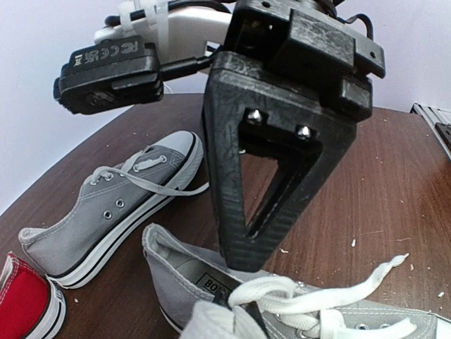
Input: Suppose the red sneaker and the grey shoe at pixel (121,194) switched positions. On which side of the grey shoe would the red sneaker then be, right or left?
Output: Right
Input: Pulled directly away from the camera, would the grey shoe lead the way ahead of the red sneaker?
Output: Yes
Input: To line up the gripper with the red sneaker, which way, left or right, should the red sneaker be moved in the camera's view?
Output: Right
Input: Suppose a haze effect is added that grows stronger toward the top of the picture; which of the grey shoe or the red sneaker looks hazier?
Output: The grey shoe
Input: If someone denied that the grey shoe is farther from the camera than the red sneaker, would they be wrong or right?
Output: Wrong
